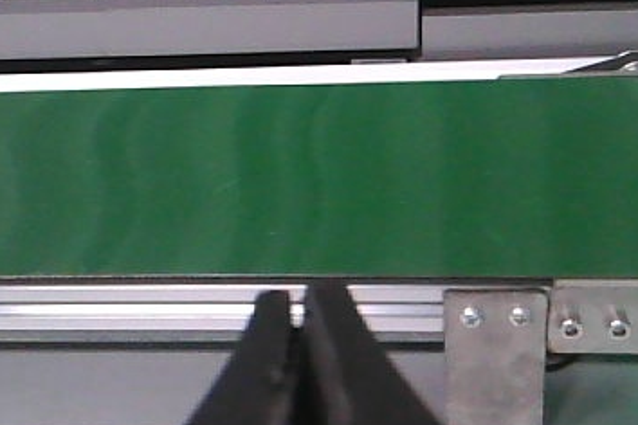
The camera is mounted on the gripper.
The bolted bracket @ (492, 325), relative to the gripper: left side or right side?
right
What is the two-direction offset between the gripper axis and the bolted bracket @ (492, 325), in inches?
2.5 inches right / 3.9 inches down
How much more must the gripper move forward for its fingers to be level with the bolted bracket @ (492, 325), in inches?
6.1 inches
